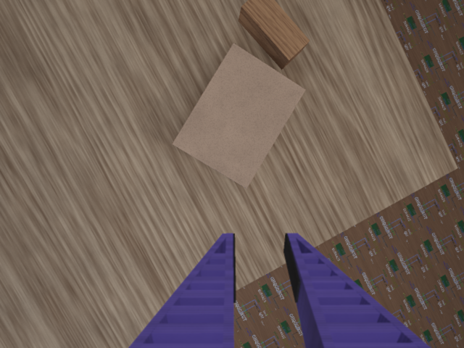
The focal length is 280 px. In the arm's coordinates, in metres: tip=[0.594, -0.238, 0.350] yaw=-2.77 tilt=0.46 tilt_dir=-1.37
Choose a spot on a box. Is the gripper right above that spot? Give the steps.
Box: pixel (239, 116)
Where the gripper would land: (220, 186)
Error right in the picture ≈ 0.024 m
Error up in the picture ≈ 0.093 m
Picture right, in the arm's axes = (cos(yaw), sin(yaw)) = (cos(-2.77), sin(-2.77)) = (-0.932, -0.363)
Picture up, in the arm's axes = (-sin(yaw), cos(yaw)) = (0.363, -0.932)
Move = error right * picture right + error up * picture up = 0.024 * (-0.932, -0.363) + 0.093 * (0.363, -0.932) = (0.011, -0.095) m
Goal = tip + move = (0.594, -0.238) + (0.011, -0.095) = (0.605, -0.333) m
Distance to move = sqrt(0.011^2 + (-0.095)^2) = 0.096 m
Lined up (within 0.02 m)? 0.096 >= 0.02, so no
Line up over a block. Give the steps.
Block: pixel (272, 30)
Where the gripper would land: (220, 186)
Error right in the picture ≈ 0.067 m
Error up in the picture ≈ 0.203 m
Picture right, in the arm's axes = (cos(yaw), sin(yaw)) = (cos(-2.77), sin(-2.77)) = (-0.932, -0.363)
Picture up, in the arm's axes = (-sin(yaw), cos(yaw)) = (0.363, -0.932)
Move = error right * picture right + error up * picture up = 0.067 * (-0.932, -0.363) + 0.203 * (0.363, -0.932) = (0.011, -0.214) m
Goal = tip + move = (0.594, -0.238) + (0.011, -0.214) = (0.605, -0.452) m
Distance to move = sqrt(0.011^2 + (-0.214)^2) = 0.214 m
Lined up before moving (within 0.02 m)? 0.214 >= 0.02, so no
